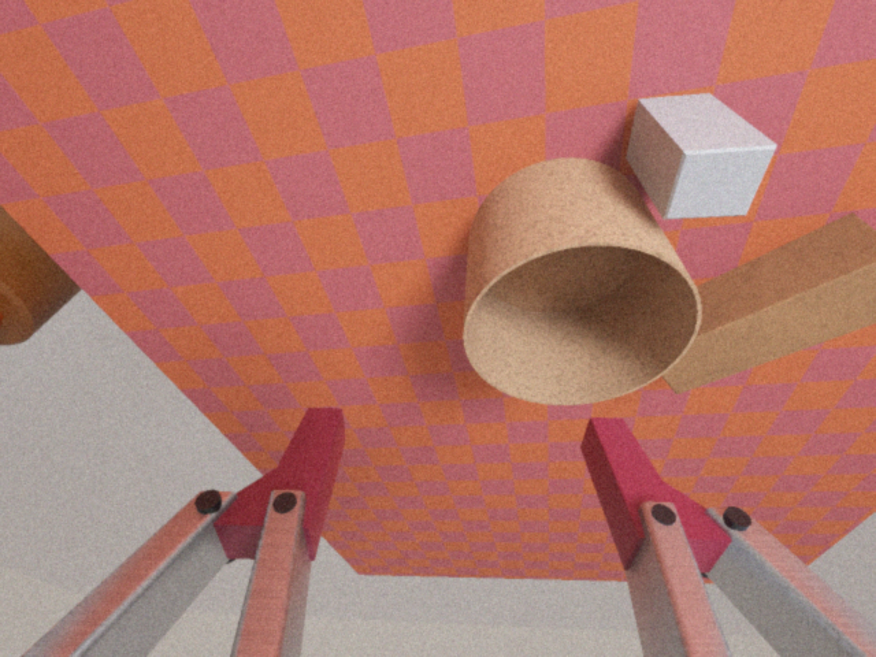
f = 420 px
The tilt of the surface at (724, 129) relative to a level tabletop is 90 deg.
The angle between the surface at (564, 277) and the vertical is 90 deg.
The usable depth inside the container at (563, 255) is 0.062 metres.
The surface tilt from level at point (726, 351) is 0 deg.
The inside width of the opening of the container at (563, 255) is 0.086 metres.
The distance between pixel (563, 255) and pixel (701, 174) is 0.083 metres.
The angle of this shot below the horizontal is 46 deg.
